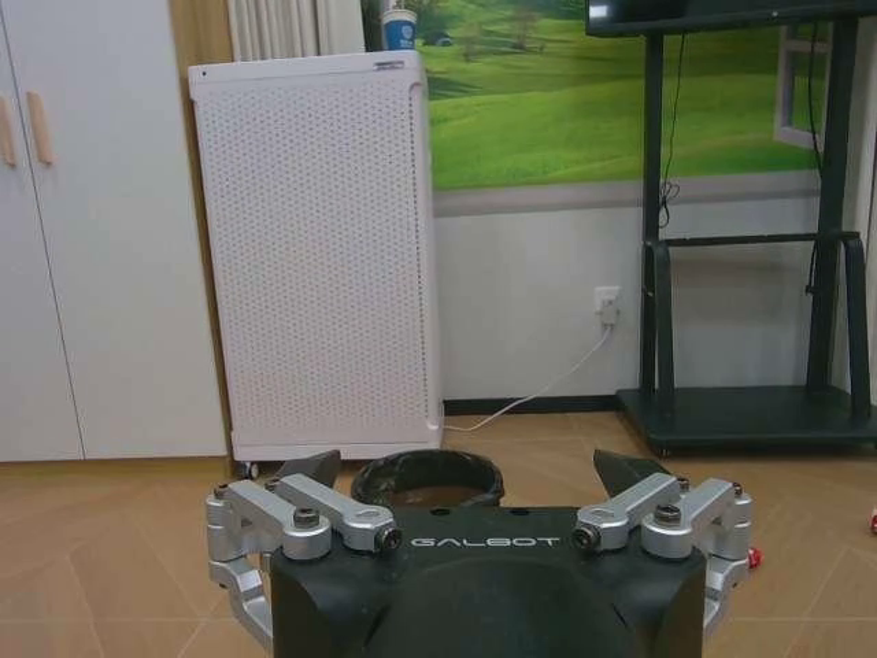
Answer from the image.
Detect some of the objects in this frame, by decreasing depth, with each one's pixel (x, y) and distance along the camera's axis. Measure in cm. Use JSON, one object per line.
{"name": "white power plug", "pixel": [606, 298], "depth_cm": 178.8}
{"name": "green landscape mural", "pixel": [520, 93], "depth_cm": 168.6}
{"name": "black TV stand", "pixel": [813, 414], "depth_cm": 151.2}
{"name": "blue paper cup", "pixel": [399, 25], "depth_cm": 129.4}
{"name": "white air purifier", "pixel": [317, 170], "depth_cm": 129.1}
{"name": "white cabinet", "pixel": [96, 81], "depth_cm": 127.2}
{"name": "black round basket", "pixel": [426, 477], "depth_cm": 95.3}

